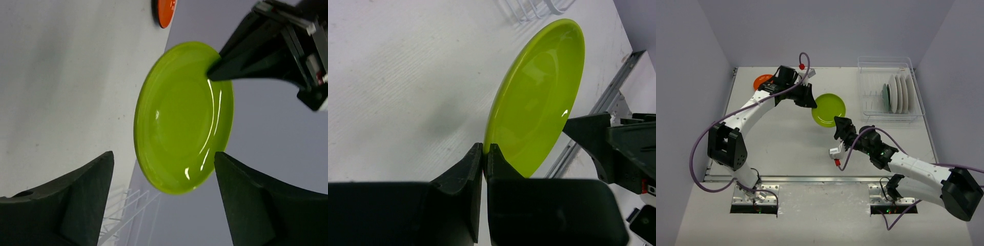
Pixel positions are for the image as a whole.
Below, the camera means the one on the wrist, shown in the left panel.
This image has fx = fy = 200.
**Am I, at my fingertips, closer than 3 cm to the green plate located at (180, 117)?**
No

